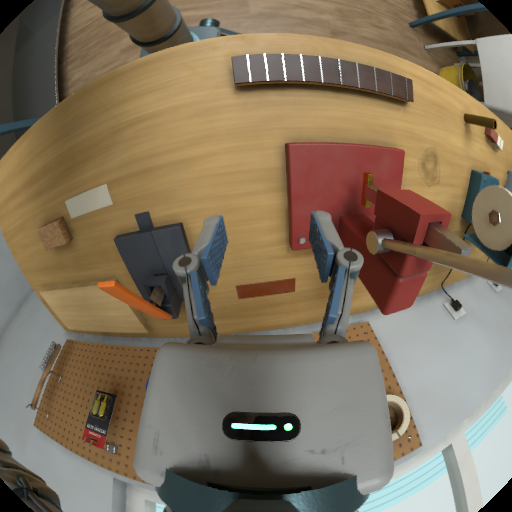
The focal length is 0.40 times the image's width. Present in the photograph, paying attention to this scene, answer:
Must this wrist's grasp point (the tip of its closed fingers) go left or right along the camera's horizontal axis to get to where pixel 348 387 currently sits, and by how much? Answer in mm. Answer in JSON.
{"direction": "right", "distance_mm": 16}

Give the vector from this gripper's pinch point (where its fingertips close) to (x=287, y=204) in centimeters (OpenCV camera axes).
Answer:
(5.0, -8.2, 23.1)

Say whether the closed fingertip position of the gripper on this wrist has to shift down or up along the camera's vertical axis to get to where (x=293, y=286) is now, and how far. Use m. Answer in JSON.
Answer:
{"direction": "down", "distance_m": 0.086}

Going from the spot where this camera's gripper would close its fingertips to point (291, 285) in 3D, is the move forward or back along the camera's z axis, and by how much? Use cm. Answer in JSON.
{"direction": "forward", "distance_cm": 34.2}

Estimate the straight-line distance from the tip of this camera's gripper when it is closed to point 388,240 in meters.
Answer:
0.143

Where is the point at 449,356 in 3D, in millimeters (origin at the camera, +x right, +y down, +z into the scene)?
(584, 303, 362)

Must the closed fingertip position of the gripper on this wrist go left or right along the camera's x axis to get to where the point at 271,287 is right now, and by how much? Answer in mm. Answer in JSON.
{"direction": "right", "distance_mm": 29}

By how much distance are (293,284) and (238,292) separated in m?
0.132

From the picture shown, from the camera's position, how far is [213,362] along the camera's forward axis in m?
0.051

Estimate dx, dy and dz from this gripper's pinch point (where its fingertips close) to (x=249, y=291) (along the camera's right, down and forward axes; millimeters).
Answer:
(-23, 97, 342)

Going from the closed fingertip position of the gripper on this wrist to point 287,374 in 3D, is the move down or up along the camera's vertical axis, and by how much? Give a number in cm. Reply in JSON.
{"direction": "down", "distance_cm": 4.5}

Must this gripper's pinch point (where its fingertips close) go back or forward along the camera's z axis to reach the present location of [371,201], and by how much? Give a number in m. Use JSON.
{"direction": "forward", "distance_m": 0.125}

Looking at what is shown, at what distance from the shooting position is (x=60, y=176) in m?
0.272

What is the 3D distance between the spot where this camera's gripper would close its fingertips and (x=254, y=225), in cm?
25.4

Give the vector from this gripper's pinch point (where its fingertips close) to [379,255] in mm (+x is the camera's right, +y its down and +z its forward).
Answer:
(158, 12, 104)

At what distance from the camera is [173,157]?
11.83 inches

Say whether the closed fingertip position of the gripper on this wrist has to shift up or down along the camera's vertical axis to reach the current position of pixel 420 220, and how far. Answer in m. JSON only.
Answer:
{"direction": "up", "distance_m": 0.021}

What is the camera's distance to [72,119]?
0.707 ft

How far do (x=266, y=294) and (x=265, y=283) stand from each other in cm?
3.6

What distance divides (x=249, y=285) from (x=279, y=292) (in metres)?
0.077
